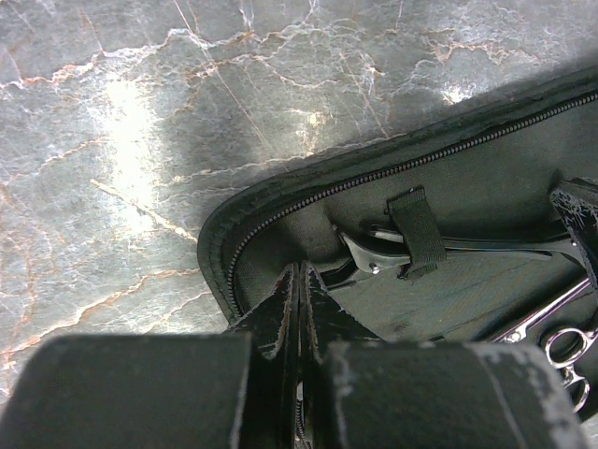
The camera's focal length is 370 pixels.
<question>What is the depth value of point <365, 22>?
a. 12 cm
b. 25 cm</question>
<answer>a</answer>
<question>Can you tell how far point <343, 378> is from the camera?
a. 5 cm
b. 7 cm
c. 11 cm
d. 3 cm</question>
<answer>d</answer>
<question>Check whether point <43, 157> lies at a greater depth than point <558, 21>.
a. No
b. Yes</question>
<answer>a</answer>
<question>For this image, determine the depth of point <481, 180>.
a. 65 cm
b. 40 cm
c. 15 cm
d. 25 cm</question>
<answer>c</answer>
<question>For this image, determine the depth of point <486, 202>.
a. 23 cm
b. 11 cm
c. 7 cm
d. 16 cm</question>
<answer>d</answer>
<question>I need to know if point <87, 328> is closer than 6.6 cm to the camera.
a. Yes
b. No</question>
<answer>b</answer>
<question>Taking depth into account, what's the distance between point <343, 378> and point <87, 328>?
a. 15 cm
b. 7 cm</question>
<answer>a</answer>
